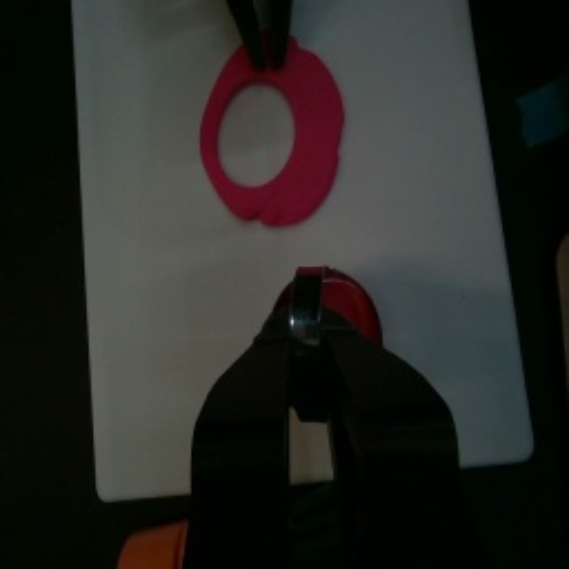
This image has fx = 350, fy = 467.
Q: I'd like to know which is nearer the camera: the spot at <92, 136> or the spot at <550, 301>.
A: the spot at <550, 301>
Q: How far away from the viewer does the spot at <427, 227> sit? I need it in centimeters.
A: about 20.8cm
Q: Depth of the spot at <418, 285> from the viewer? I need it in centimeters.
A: about 20.7cm
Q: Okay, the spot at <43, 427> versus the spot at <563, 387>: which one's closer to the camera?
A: the spot at <563, 387>
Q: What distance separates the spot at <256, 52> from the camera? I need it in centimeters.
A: about 22.2cm
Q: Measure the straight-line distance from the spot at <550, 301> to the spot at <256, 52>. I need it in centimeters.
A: about 20.8cm
